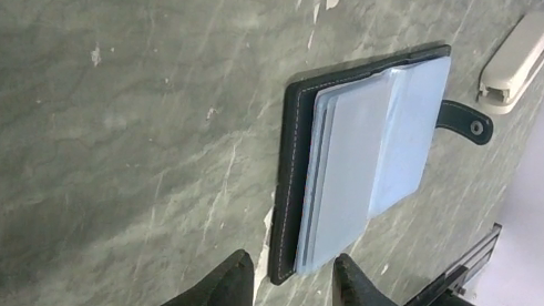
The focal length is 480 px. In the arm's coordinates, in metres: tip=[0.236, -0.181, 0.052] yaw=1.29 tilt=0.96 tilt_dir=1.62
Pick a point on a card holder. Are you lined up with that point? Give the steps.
Card holder: at (460, 120)
Spot straight below the gripper: (185, 200)
Error right in the image ≈ 0.223 m
Error up in the image ≈ -0.047 m (as if seen from straight overhead; perspective puts the point's pixel above the landing spot)
Image right, in the arm's axes = (cos(yaw), sin(yaw)) = (cos(1.29), sin(1.29)) = (0.277, 0.961)
Image up, in the arm's axes = (-sin(yaw), cos(yaw)) = (-0.961, 0.277)
Move = error right * image right + error up * image up = 0.223 * (0.277, 0.961) + (-0.047) * (-0.961, 0.277) = (0.107, 0.201) m
Target = tip + move = (0.236, -0.181) + (0.107, 0.201) = (0.343, 0.020) m
Length of the move = sqrt(0.107^2 + 0.201^2) = 0.228 m
Lined up (within 0.02 m)? 0.228 >= 0.02, so no
